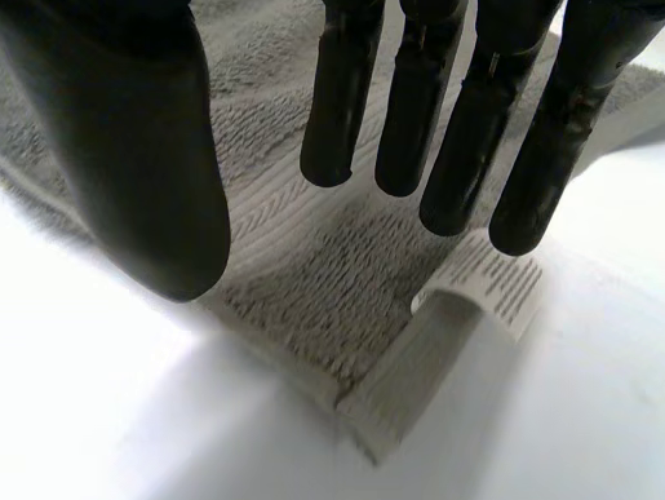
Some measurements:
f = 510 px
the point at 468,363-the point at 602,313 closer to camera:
The point at 468,363
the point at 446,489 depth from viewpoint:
0.139m
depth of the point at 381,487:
0.138m
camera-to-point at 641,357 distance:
0.180m
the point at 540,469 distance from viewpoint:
0.146m
